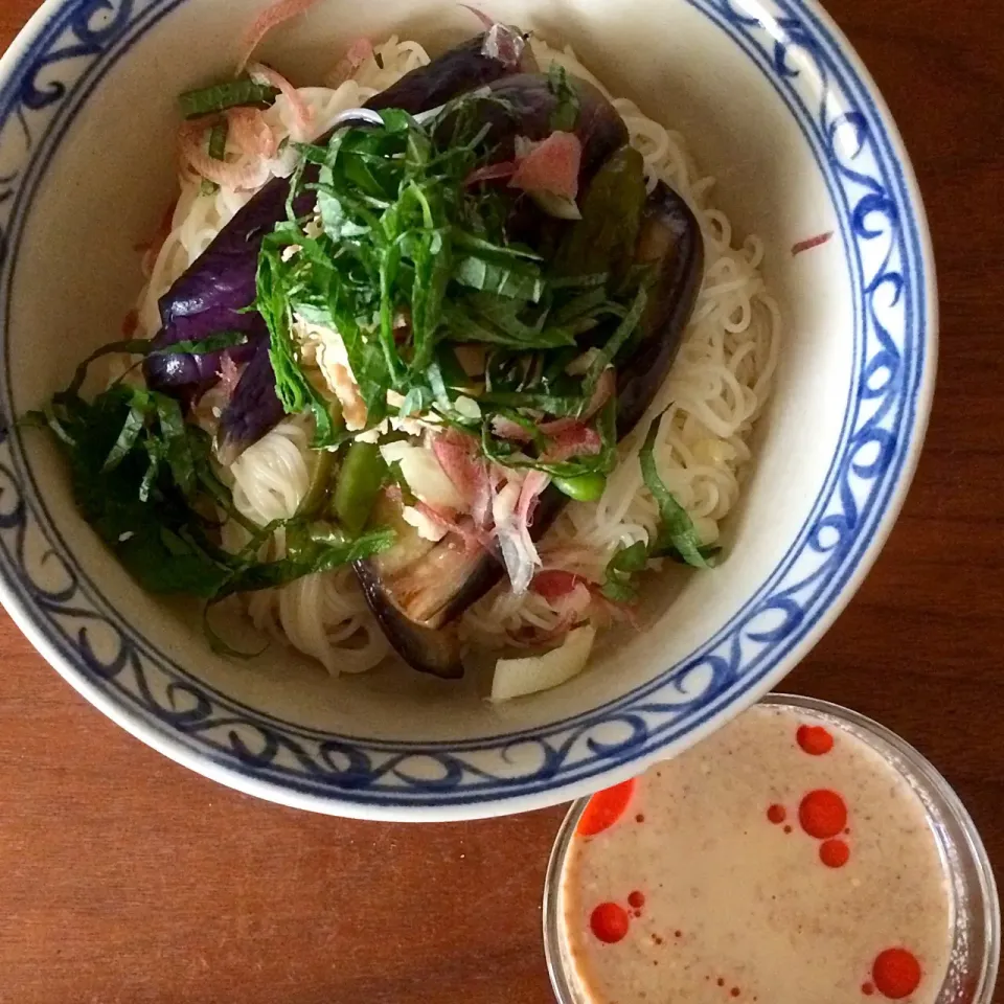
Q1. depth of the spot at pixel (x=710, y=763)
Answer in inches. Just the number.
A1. 13.6

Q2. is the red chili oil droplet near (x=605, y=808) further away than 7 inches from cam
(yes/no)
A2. Yes

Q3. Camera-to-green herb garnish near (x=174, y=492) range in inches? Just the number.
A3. 12.5

